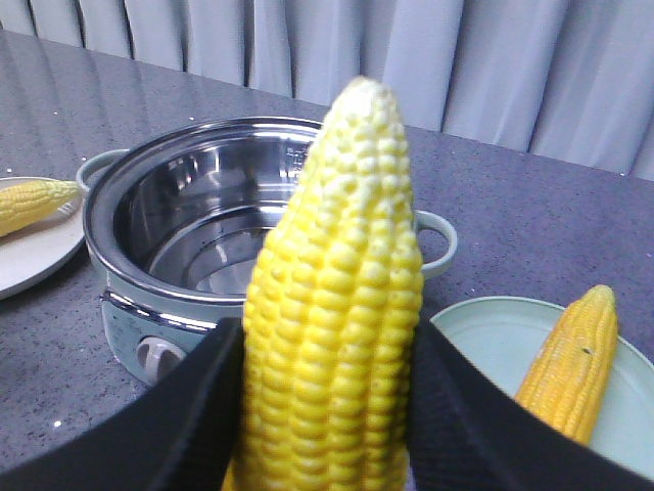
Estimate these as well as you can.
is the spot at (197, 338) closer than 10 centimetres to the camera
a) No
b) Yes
a
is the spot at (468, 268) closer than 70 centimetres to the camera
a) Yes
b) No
a
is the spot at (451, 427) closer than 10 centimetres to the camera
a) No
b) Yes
b
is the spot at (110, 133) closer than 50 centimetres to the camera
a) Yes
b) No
b
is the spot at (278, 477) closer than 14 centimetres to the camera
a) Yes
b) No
a
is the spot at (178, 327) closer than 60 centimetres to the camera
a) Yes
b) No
a
